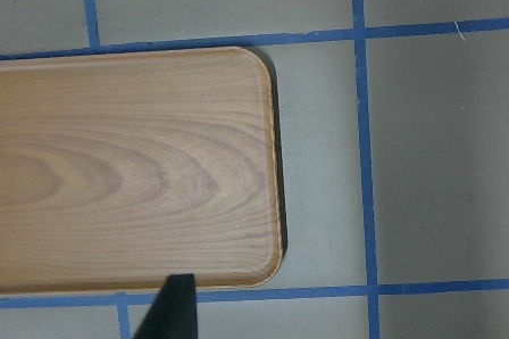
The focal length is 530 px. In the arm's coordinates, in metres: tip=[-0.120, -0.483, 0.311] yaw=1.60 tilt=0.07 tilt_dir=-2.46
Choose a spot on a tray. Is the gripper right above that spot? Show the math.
Tray: pixel (108, 171)
Spot straight below the gripper: (343, 137)
Offset right in the image ≈ -0.222 m
Offset up in the image ≈ -0.030 m
Image right, in the arm's axes = (cos(yaw), sin(yaw)) = (cos(1.60), sin(1.60)) = (-0.029, 1.000)
Image up, in the arm's axes = (-sin(yaw), cos(yaw)) = (-1.000, -0.029)
Move = offset right × image right + offset up × image up = -0.222 × (-0.029, 1.000) + (-0.030) × (-1.000, -0.029) = (0.036, -0.221) m
Target = tip + move = (-0.120, -0.483) + (0.036, -0.221) = (-0.084, -0.704) m
Length of the move = √(0.036² + (-0.221)²) = 0.224 m
Lined up (within 0.02 m)? 0.224 ≥ 0.02, so no
